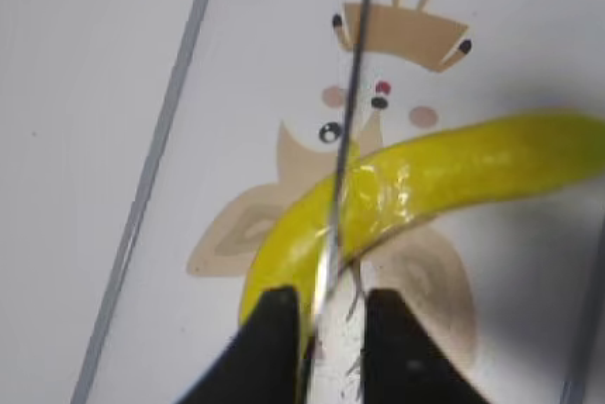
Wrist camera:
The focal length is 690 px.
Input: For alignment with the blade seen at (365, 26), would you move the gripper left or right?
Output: right
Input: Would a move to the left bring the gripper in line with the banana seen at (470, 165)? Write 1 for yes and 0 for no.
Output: 0
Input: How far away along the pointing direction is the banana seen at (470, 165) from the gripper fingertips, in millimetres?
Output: around 154 millimetres
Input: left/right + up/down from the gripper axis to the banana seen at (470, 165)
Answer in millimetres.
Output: right 57 millimetres; down 25 millimetres
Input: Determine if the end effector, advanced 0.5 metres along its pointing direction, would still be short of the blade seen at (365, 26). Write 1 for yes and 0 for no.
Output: 0
